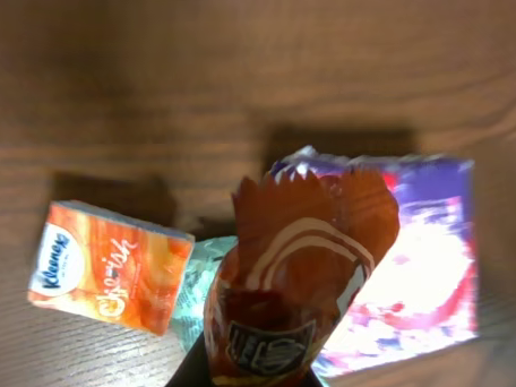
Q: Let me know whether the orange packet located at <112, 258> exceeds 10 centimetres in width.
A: No
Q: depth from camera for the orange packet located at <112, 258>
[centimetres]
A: 18.2 centimetres
